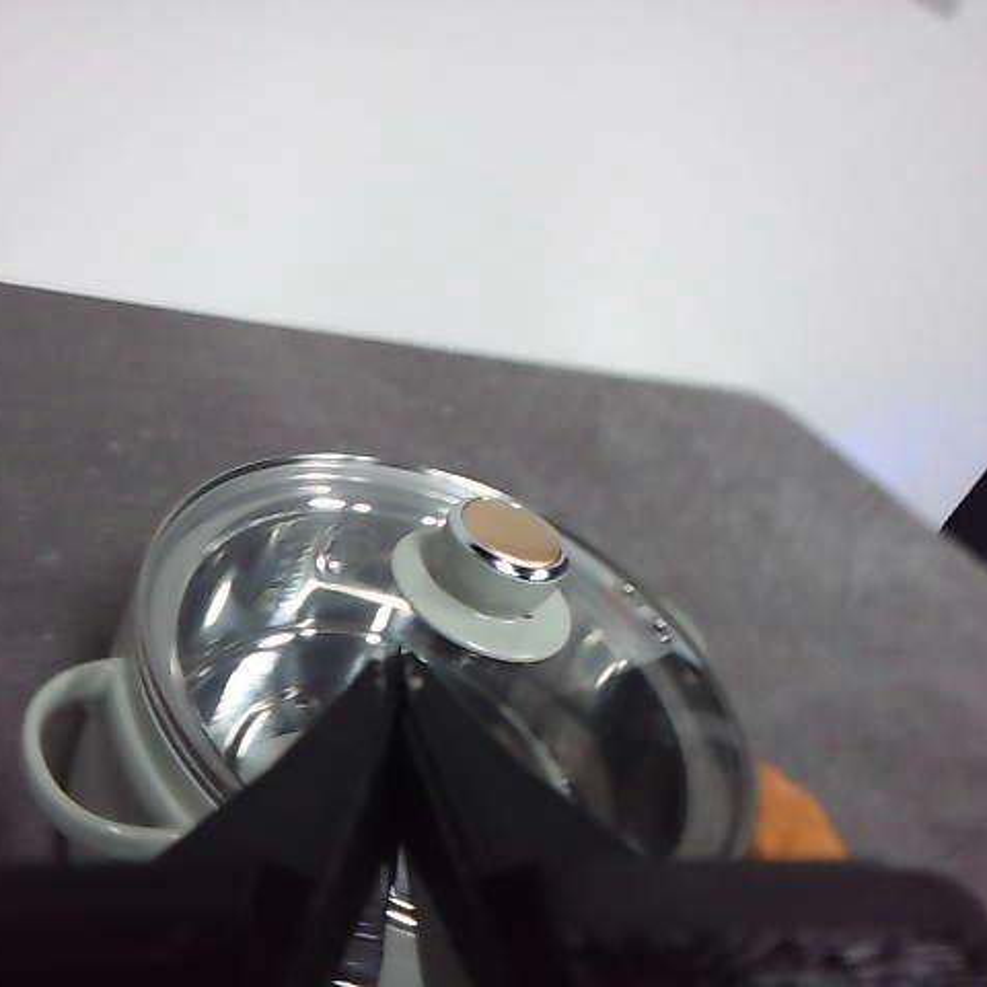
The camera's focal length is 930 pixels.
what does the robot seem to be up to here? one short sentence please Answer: it seems to be reaching toward a pot with a glass lid, maybe to grab the lid's knob.
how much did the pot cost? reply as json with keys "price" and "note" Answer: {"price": null, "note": "can't tell the price from the photo"}
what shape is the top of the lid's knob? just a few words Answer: round and flat
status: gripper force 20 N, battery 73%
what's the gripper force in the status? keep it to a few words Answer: 20 N
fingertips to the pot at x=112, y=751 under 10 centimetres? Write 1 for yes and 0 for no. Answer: 0
